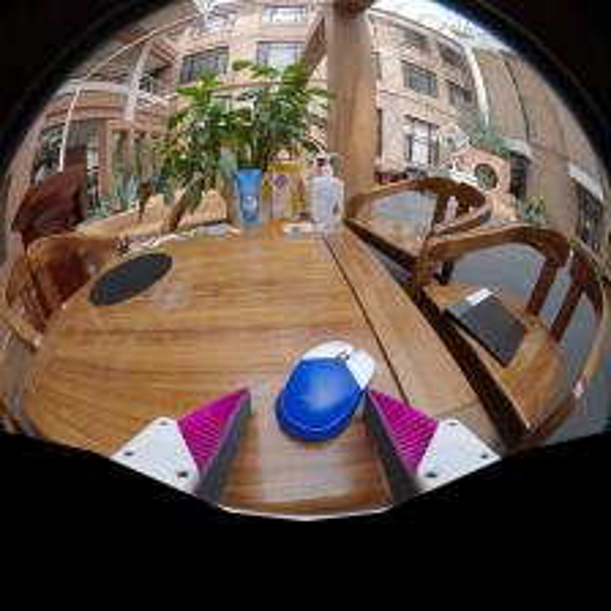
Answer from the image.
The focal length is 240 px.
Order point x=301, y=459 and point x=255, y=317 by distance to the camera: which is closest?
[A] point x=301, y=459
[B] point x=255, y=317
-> [A] point x=301, y=459
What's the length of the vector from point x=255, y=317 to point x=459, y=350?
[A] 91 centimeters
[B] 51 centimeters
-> [B] 51 centimeters
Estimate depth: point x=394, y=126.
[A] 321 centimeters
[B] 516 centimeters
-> [B] 516 centimeters
